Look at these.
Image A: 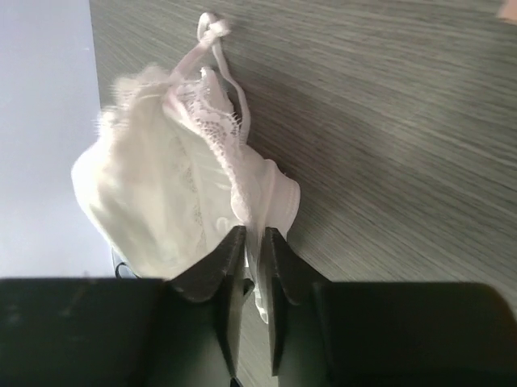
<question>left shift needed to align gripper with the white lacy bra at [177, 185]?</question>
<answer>yes</answer>
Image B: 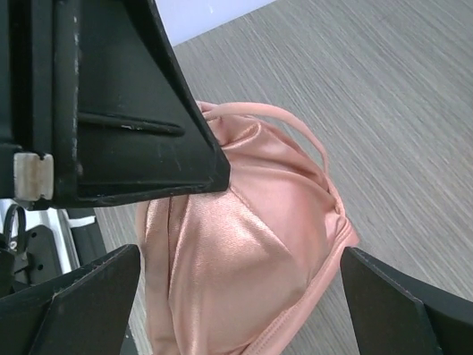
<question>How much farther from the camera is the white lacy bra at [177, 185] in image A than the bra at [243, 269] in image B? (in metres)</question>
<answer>0.031</answer>
